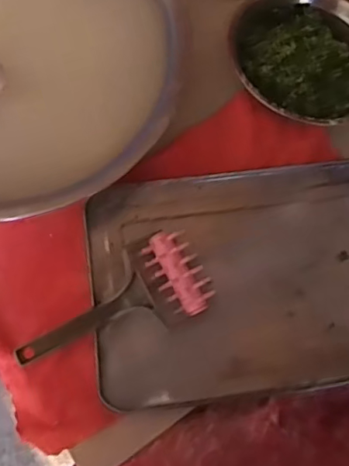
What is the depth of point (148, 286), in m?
0.513
